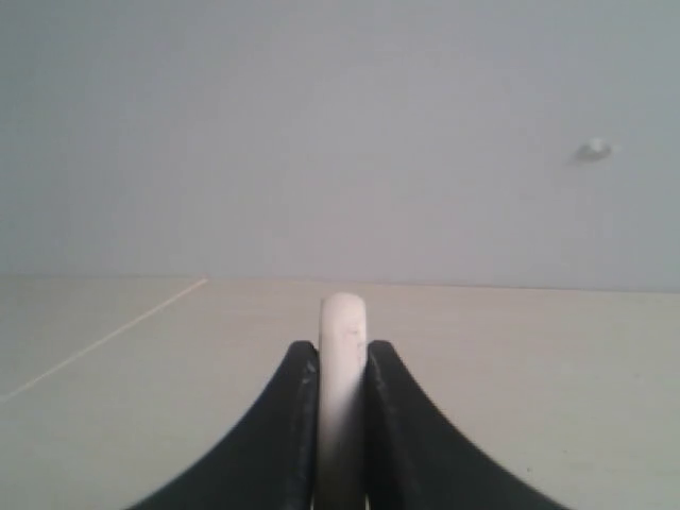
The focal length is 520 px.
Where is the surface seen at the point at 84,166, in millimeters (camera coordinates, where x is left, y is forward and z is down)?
(392, 816, -105)

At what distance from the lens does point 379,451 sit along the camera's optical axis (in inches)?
3.48

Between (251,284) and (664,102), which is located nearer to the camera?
(664,102)

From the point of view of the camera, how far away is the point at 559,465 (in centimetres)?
28.9

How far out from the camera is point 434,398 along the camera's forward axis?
0.368m

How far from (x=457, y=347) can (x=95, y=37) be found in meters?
0.605

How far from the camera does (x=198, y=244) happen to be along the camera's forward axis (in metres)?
0.735

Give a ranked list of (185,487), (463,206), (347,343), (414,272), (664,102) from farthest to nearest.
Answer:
(414,272)
(463,206)
(664,102)
(347,343)
(185,487)

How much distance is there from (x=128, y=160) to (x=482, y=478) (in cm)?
76.8

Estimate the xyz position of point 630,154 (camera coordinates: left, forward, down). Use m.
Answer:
(-0.222, 0.401, -0.060)

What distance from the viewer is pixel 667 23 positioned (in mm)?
358

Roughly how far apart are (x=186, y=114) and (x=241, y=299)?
0.784 ft

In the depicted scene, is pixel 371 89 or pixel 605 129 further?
pixel 371 89

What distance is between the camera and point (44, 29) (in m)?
0.744

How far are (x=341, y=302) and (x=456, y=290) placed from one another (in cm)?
43.0

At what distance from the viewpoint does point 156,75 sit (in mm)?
656

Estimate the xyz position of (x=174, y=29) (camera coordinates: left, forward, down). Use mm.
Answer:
(188, 609, -237)

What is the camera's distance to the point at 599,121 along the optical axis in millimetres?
404

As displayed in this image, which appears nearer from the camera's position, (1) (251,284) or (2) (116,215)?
(1) (251,284)

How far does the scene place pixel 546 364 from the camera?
376 mm

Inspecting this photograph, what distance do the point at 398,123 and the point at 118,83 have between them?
41.7 cm

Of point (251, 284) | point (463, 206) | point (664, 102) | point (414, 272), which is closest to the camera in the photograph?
point (664, 102)

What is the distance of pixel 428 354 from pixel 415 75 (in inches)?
9.54
